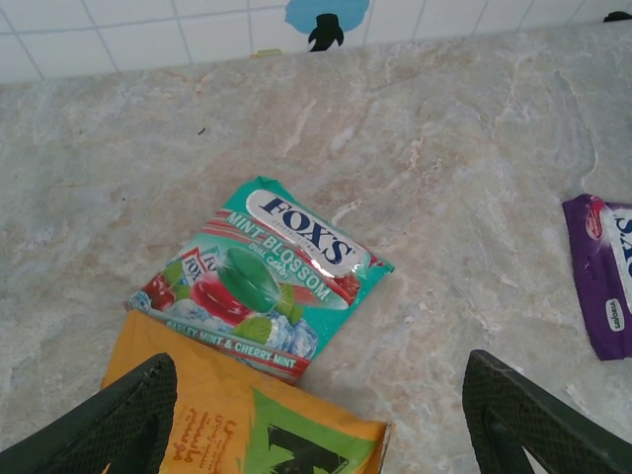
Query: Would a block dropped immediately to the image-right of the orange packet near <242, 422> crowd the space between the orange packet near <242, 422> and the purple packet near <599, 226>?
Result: yes
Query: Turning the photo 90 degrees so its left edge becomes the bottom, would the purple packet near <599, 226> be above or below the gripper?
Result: above
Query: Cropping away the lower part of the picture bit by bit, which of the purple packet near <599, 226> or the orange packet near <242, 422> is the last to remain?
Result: the purple packet
